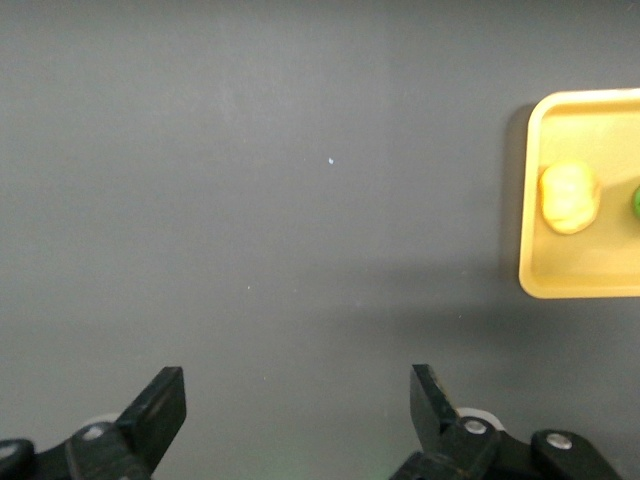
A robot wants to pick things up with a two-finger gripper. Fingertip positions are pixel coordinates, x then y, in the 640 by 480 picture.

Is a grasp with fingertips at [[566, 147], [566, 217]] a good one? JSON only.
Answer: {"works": false, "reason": "finger_hits_object"}

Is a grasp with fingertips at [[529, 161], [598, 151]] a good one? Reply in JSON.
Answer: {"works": false, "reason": "slips"}

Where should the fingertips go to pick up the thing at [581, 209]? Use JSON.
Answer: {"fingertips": [[531, 184], [601, 182]]}

